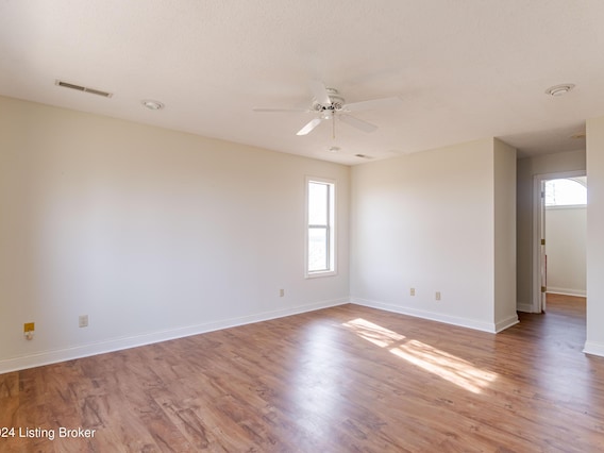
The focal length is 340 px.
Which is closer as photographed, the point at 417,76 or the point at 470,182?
the point at 417,76

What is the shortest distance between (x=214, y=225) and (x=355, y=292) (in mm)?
2974

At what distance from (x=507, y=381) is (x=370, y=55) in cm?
295

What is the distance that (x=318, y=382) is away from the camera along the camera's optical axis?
301 cm

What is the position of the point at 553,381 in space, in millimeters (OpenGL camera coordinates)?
(2228, -1370, -2954)

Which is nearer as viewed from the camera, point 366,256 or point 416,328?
point 416,328

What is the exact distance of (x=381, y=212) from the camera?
19.3 ft

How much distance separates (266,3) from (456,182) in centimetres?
382

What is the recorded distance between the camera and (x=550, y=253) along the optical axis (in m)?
7.31

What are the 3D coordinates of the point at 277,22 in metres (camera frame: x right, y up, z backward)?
(-0.15, 1.25, -2.13)

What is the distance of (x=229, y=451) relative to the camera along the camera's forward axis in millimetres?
2109

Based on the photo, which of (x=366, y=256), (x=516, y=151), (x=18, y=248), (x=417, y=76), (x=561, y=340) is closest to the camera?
(x=417, y=76)

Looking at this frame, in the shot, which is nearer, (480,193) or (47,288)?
(47,288)

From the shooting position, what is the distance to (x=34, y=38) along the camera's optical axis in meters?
2.38

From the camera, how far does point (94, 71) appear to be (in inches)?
111

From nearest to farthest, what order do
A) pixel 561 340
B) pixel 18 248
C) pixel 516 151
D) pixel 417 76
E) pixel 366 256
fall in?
pixel 417 76
pixel 18 248
pixel 561 340
pixel 516 151
pixel 366 256

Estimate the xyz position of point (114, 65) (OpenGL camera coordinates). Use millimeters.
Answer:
(-1435, 1236, -2713)

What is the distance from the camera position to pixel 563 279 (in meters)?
7.09

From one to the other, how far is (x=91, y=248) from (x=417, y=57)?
3.65m

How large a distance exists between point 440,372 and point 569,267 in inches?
229

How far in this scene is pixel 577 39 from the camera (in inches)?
85.4

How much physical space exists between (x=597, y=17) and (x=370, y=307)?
4785 mm

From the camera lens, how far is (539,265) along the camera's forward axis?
5.46 metres
